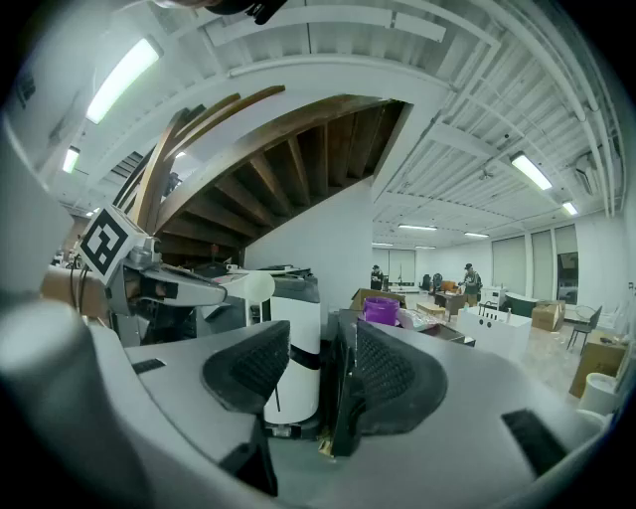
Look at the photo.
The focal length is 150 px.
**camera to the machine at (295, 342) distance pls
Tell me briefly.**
About 0.66m from the camera.

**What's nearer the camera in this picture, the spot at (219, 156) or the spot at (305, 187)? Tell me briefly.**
Should be the spot at (219, 156).

